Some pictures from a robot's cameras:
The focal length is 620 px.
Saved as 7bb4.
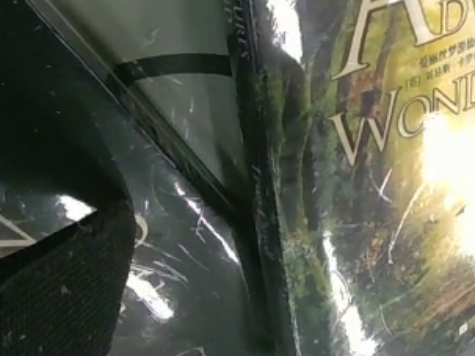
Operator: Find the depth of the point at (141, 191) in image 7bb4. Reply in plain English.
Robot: The range from the camera to the point at (141, 191) in image 7bb4 is 15.8 centimetres.
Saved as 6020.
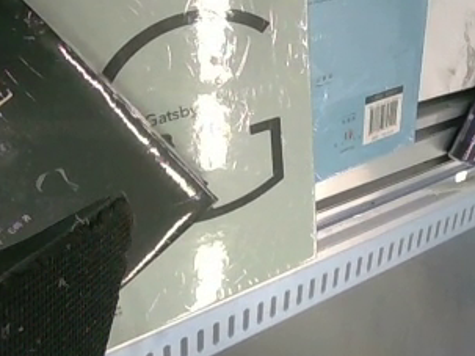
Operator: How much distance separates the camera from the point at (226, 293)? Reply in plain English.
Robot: The distance from the camera to the point at (226, 293) is 33.9 centimetres.
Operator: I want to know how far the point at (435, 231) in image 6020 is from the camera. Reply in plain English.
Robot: Looking through the camera, the point at (435, 231) in image 6020 is about 49.3 centimetres away.
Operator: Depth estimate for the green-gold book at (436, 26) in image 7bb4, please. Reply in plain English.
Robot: Along the camera's viewing axis, the green-gold book at (436, 26) in image 7bb4 is 14.8 centimetres out.
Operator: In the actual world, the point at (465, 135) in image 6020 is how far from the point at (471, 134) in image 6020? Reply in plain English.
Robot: The Euclidean distance from the point at (465, 135) in image 6020 to the point at (471, 134) in image 6020 measures 0.5 centimetres.
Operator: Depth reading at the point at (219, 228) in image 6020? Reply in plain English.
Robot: Along the camera's viewing axis, the point at (219, 228) in image 6020 is 31.4 centimetres out.
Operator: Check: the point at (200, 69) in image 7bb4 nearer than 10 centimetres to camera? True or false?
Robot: false
